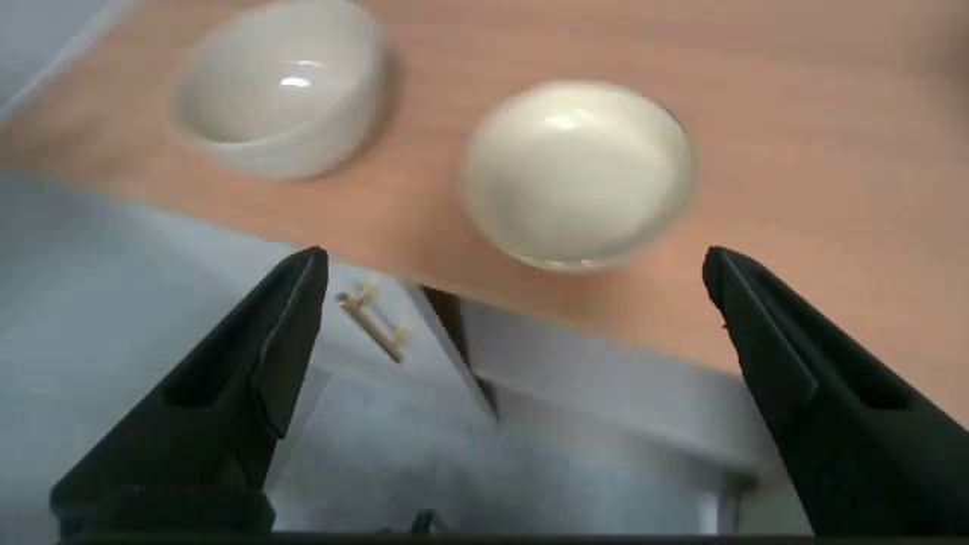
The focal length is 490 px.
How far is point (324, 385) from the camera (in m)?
1.095
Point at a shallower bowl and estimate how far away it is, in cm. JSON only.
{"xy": [577, 171], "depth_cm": 32.3}
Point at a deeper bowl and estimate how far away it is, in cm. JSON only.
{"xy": [280, 87], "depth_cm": 38.5}
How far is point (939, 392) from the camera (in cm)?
22.3
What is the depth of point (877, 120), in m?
0.301
